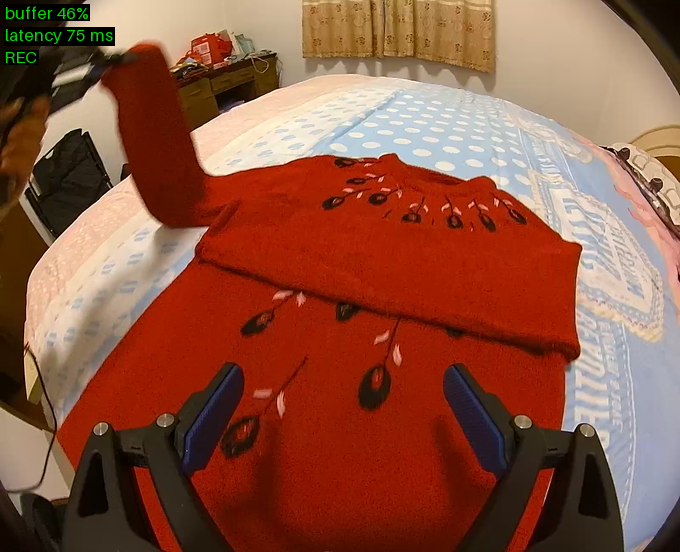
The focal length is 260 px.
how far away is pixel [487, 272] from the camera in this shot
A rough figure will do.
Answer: Close to 209 mm.
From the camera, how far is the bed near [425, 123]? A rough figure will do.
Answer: I'd say 470 mm.
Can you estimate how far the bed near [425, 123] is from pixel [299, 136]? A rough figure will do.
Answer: Roughly 279 mm.
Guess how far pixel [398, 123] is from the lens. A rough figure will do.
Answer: Its depth is about 470 mm.
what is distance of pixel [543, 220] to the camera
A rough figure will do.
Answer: 267 mm or so.
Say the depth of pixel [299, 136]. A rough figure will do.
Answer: Approximately 446 mm.
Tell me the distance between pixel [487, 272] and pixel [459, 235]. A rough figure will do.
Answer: Straight line: 56 mm.
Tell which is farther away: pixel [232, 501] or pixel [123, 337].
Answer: That's pixel [123, 337].
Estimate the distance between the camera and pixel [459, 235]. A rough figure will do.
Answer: Depth: 246 mm.
